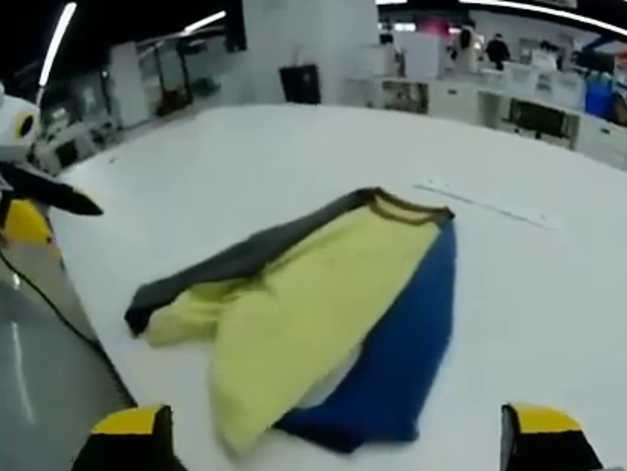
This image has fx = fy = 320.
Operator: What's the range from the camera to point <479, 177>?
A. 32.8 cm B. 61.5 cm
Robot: B
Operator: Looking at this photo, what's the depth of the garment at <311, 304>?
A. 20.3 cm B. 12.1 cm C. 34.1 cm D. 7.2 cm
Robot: C
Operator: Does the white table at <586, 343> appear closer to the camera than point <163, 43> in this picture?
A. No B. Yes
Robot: B
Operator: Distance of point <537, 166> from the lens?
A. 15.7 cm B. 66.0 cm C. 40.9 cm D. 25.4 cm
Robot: B
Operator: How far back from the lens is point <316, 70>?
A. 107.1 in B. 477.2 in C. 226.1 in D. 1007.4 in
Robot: A
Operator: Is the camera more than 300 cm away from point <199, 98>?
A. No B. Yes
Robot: B
